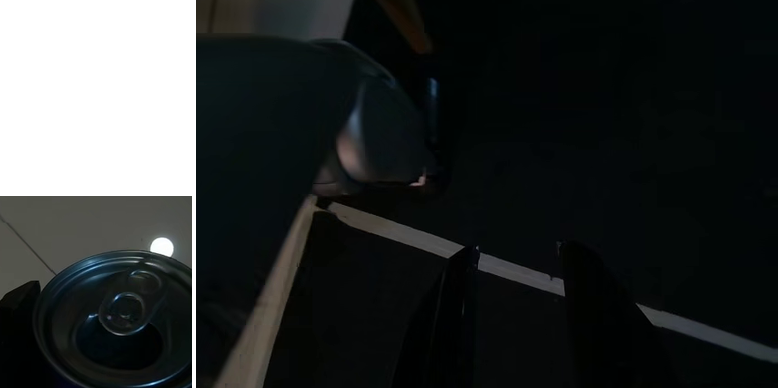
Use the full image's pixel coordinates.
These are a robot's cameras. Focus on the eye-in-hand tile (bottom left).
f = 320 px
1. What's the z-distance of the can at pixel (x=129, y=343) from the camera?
8.1 centimetres
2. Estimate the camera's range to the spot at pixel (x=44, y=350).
7.6 centimetres
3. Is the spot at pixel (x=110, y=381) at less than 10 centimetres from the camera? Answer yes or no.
yes
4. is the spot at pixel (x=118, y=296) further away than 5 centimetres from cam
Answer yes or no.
yes
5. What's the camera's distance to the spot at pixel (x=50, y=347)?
7.8 centimetres
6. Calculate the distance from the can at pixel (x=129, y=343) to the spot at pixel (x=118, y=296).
1.2 centimetres
